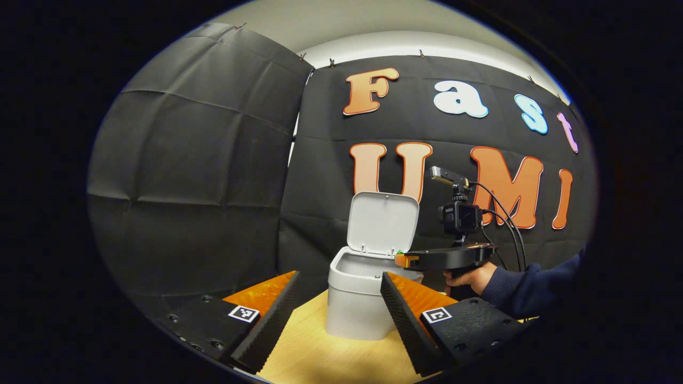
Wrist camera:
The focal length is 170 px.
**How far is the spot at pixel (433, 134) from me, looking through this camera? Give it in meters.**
Approximately 0.599 meters.

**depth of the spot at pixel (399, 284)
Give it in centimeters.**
I'd say 11.1 centimeters.

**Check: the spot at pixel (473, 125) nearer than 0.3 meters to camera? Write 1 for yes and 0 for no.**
0

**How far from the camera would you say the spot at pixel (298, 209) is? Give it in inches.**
Around 32.4 inches.

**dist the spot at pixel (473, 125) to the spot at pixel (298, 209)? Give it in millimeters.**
~937 millimeters

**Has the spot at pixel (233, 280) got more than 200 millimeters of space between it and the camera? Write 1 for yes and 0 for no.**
1

